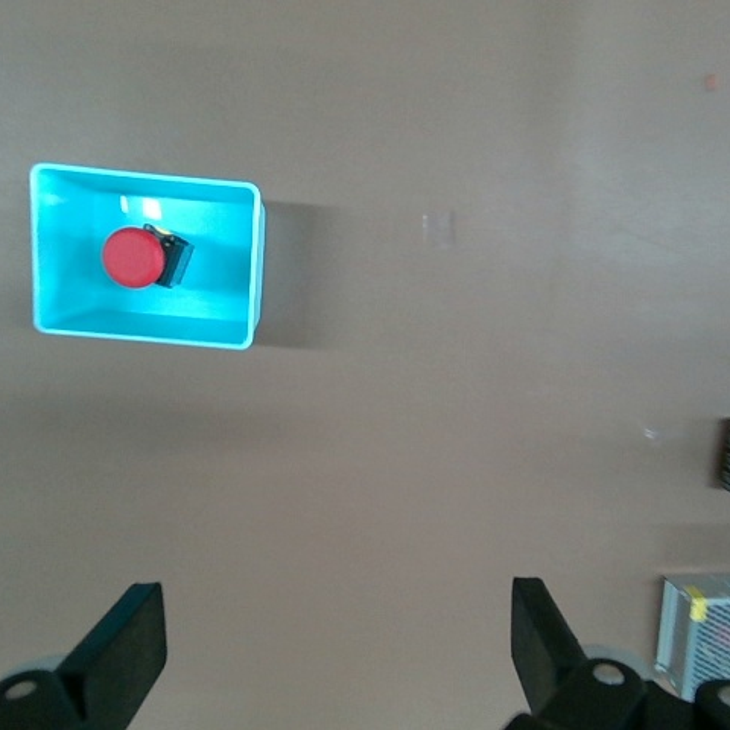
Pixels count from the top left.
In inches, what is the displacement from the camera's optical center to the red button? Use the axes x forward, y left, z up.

(14.6, 6.1, 3.0)

